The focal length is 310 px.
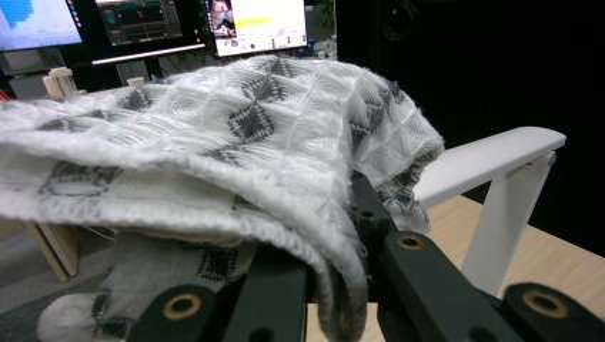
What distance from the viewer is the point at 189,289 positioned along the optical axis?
0.06 metres

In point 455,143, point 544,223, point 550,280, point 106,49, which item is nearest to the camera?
point 550,280

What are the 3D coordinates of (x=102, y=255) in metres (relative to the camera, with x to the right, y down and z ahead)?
(-1.058, 0.446, 1.621)

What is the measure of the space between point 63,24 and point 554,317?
3226 millimetres

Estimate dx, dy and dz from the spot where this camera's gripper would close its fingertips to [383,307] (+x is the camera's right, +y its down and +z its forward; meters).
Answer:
(0.010, 0.026, -0.038)

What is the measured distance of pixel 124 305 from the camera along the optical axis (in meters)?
0.08

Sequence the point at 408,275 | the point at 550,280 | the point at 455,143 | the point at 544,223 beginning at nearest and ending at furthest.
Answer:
the point at 408,275, the point at 550,280, the point at 544,223, the point at 455,143

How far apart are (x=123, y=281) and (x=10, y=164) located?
0.04 meters

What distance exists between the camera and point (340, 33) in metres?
1.50

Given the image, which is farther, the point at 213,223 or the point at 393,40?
the point at 393,40

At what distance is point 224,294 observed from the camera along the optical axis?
0.06 metres

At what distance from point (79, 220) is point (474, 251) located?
1.098ft

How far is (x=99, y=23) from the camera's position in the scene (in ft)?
5.05

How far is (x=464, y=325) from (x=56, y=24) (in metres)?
3.23

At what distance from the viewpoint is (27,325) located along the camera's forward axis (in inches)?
49.71

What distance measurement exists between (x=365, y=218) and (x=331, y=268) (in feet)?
0.05

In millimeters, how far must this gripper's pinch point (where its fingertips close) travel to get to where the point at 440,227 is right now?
588

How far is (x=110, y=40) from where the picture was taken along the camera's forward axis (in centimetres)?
159.1

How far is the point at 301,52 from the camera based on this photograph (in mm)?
2018

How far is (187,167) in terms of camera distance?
6.5cm

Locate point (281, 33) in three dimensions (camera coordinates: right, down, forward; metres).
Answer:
(-0.129, -0.855, 1.914)

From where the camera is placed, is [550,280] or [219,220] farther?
[550,280]

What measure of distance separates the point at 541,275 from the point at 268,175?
606 mm

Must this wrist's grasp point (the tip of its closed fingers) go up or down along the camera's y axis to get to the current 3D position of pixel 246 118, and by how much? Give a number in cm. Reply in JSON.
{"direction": "up", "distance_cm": 2.1}

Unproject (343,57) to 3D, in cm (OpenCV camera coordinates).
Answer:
(20.3, -57.1, 155.2)

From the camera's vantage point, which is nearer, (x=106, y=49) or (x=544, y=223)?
(x=544, y=223)

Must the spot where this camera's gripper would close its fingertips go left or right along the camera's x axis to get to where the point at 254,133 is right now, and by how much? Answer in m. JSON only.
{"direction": "left", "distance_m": 0.022}
